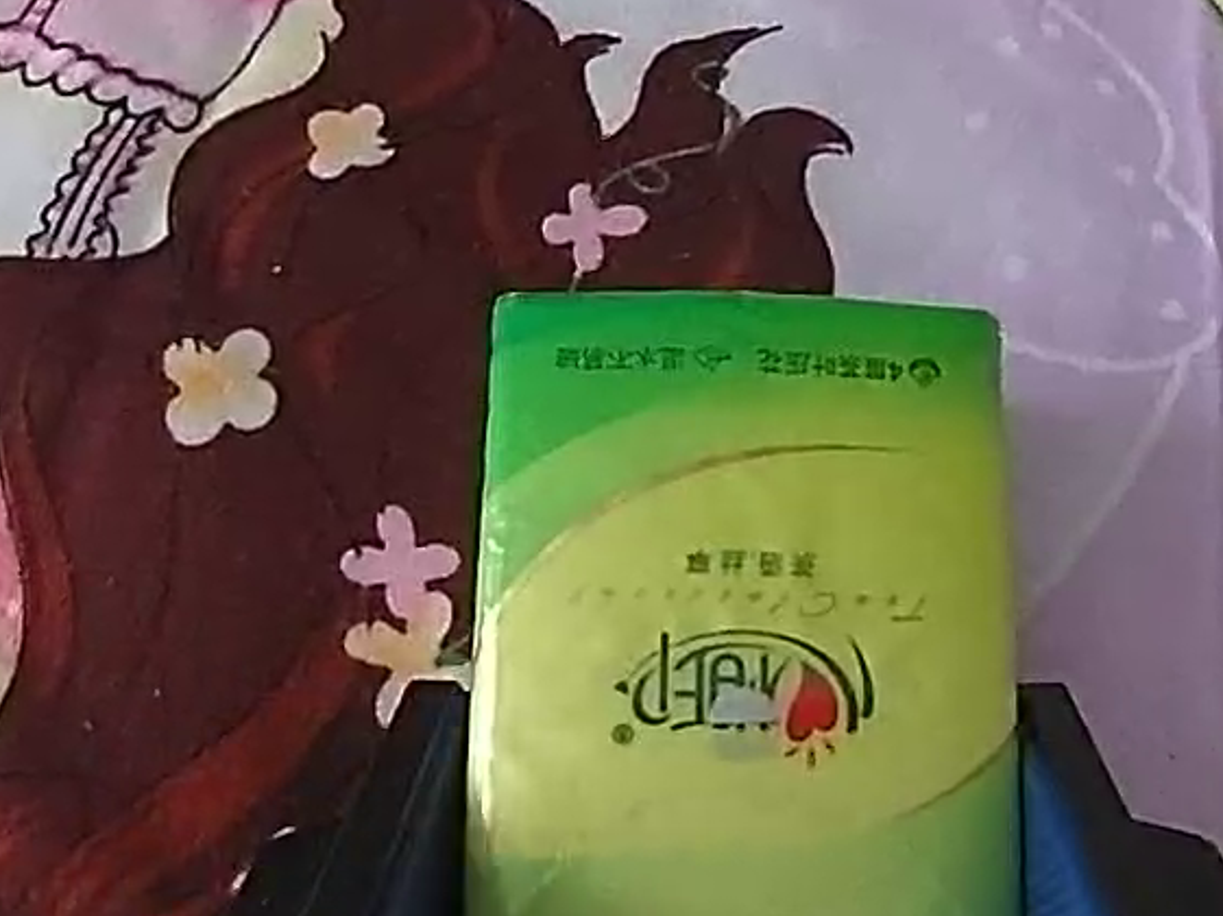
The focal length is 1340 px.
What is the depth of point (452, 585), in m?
0.125
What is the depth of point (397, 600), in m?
0.124
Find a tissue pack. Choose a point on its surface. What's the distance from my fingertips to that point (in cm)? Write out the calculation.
Where the fingertips would meet: pixel (722, 727), depth ≈ 13.1 cm
Tissue pack: pixel (735, 762), depth ≈ 10.1 cm
Forward = object depth - fingertip depth = 10.1 - 13.1 = -3.0 cm
Right of the fingertips ≈ 0.1 cm
Down from the fingertips ≈ -0.5 cm
Total distance = √(forward² + right² + down²) = √((-3.0)² + 0.1² + (-0.5)²) = 3.0 cm
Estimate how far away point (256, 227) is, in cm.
13.6
